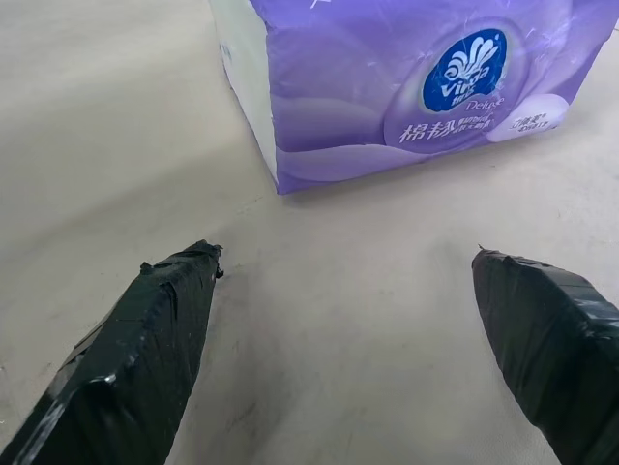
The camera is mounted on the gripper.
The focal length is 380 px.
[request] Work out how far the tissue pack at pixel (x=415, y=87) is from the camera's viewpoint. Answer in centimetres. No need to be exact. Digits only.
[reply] 11
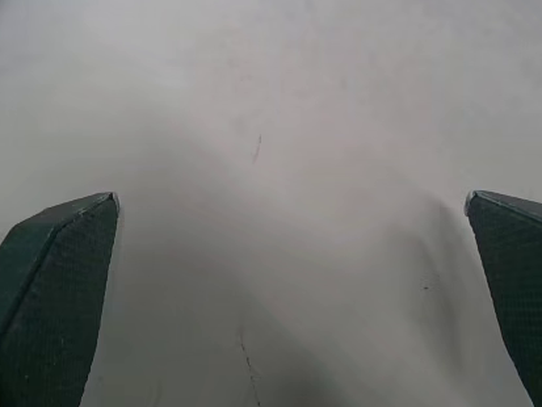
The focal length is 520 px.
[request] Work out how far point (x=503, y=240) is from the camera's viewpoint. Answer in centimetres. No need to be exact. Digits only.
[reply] 9
